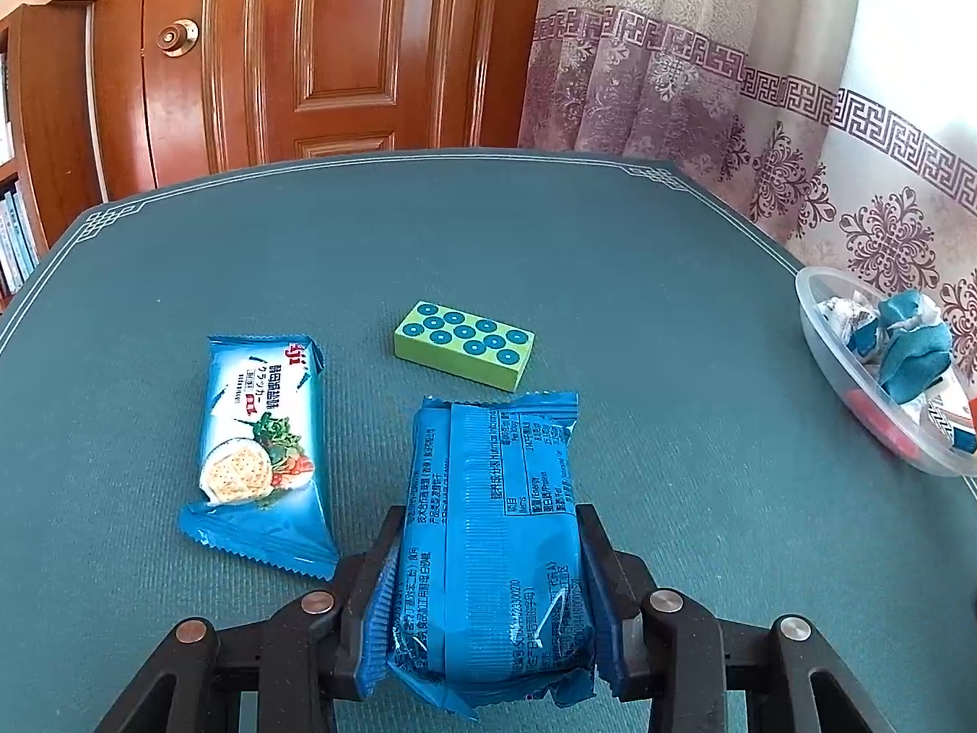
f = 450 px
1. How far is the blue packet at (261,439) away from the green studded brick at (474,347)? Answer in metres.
0.099
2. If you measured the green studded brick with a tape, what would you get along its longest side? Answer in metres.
0.061
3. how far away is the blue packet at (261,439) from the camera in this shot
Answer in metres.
0.141
